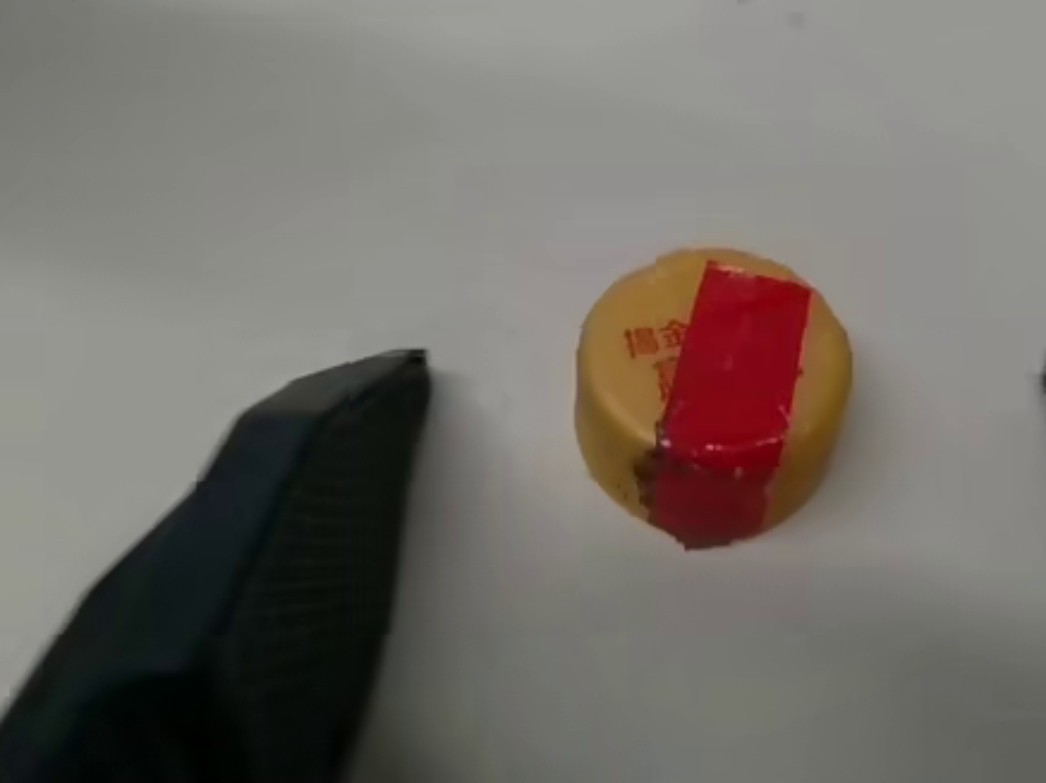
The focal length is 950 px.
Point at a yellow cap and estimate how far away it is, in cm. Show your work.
Position in the image: (712, 360)
Opposite edges: (661, 527), (751, 257)
Size in the image = √((751 - 661)² + (527 - 257)²) = 285 px
Real size ≈ 2.9 cm
Distance = focal length · real size / size in the image = 950 · 2.9 / 285 = 9.7 cm
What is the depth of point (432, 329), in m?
0.114
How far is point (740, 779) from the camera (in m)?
0.084
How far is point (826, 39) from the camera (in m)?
0.159
